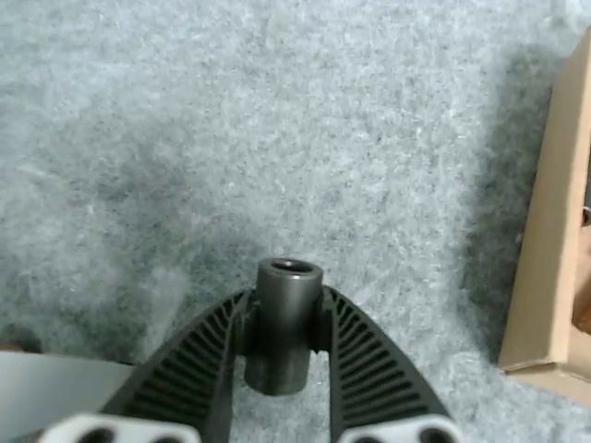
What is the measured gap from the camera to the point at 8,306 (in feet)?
0.56

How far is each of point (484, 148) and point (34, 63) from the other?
0.24m

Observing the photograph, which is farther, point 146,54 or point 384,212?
point 146,54

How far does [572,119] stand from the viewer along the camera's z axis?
0.17 metres

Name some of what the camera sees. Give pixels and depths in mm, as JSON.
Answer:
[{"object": "dark sleeve", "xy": [282, 323], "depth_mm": 116}, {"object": "box wall", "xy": [554, 259], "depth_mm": 140}]

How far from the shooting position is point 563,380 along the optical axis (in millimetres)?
133

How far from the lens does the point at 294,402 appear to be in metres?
0.16

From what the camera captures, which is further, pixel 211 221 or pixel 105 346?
pixel 211 221

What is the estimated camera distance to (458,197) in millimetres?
189

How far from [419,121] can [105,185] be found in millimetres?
153

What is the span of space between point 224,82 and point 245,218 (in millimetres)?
80

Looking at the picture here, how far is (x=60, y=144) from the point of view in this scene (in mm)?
204

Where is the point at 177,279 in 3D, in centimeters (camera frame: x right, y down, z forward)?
(-5.4, 2.4, 17.6)

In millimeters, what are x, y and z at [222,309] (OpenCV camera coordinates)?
(-23, 24, 114)

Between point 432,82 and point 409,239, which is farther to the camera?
point 432,82

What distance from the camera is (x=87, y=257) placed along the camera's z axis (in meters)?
0.18

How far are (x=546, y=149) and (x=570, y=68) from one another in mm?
41

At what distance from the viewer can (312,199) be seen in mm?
190
